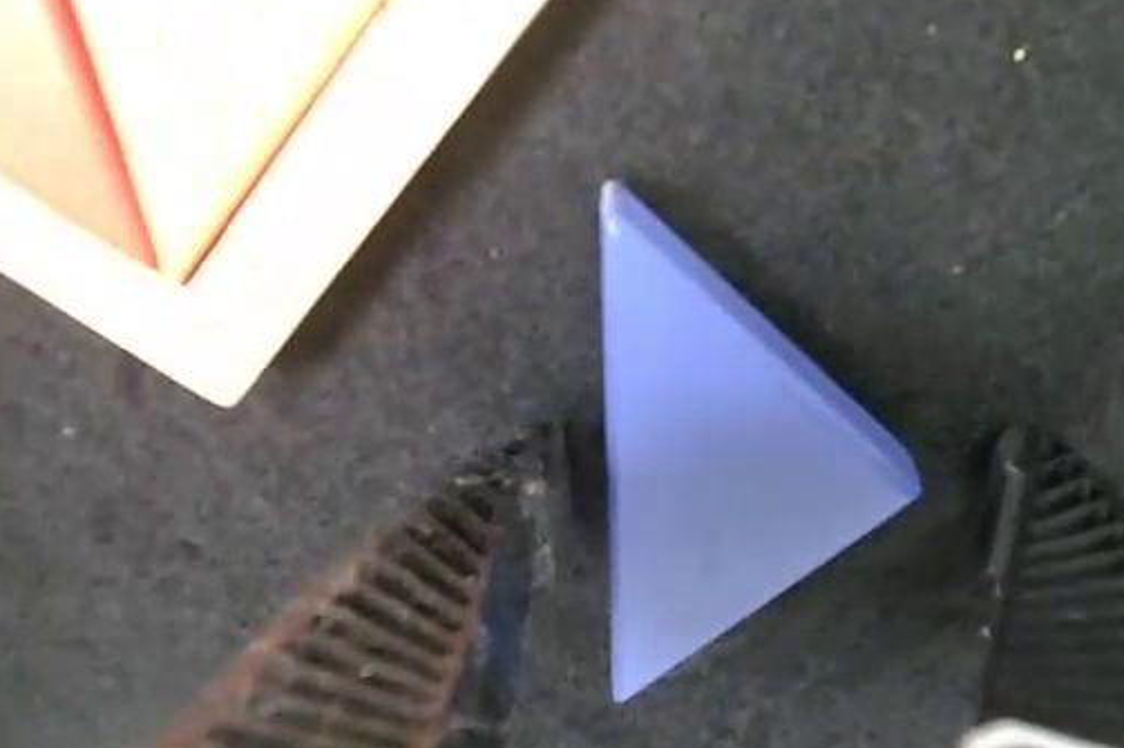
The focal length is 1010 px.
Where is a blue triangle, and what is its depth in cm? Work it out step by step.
Pixel: (749, 467)
Edges: (608, 442), (887, 434)
Size in the image = sqrt((887 - 608)^2 + (442 - 434)^2) = 279 px
Physical size ≈ 3.1 cm
Distance from the camera = focal length * physical size / size in the image = 1010 * 3.1 / 279 = 11.2 cm
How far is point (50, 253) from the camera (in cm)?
10.0
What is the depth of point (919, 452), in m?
0.117
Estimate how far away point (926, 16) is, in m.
0.094
